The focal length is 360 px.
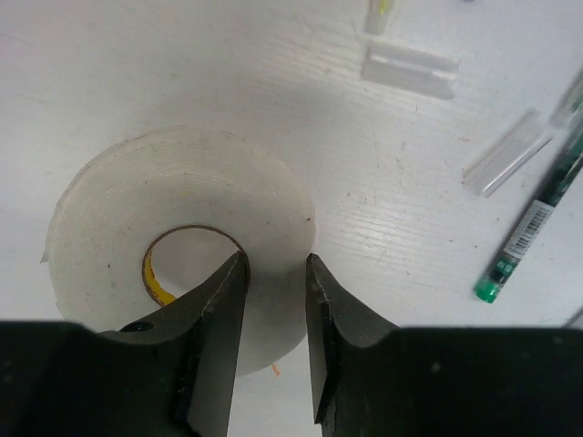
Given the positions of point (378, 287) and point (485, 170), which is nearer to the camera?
point (485, 170)

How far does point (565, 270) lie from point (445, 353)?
21.0 cm

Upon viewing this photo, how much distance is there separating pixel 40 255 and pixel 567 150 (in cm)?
28.0

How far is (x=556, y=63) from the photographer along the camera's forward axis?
0.160 meters

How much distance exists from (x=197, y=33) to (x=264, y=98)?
0.134ft

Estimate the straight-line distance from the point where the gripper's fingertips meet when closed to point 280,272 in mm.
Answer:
7

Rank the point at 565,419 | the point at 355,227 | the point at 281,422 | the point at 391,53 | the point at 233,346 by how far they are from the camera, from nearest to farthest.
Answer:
the point at 565,419 < the point at 233,346 < the point at 391,53 < the point at 355,227 < the point at 281,422

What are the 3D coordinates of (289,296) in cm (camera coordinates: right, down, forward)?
(-0.1, 3.2, 15.9)

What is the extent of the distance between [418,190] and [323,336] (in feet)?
0.421

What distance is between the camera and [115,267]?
0.142m

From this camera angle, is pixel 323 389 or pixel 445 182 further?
pixel 445 182

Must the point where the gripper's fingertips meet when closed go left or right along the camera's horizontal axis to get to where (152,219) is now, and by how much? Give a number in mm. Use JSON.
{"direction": "left", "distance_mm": 48}

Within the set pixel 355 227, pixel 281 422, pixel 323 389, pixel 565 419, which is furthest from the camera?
pixel 281 422

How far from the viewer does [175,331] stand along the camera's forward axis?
0.072 m

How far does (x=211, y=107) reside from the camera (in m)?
0.167

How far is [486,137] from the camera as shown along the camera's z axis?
0.560ft

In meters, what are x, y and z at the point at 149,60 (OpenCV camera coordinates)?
(-0.065, -0.075, 0.162)

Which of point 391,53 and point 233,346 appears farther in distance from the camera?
point 391,53

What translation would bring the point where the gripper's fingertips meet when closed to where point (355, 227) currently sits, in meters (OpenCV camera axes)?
(0.040, -0.015, 0.037)

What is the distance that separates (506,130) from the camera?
169mm

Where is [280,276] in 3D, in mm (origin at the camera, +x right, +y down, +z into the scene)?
(-5, 23, 155)

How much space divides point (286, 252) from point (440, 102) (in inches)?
3.96

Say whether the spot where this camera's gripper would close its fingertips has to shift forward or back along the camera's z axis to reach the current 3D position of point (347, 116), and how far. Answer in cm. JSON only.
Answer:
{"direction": "forward", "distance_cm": 1.9}

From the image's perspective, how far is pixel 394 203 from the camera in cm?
18.2

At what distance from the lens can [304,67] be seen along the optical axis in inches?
6.38

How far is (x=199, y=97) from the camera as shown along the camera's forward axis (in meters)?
0.166

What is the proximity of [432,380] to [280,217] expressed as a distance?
118 millimetres
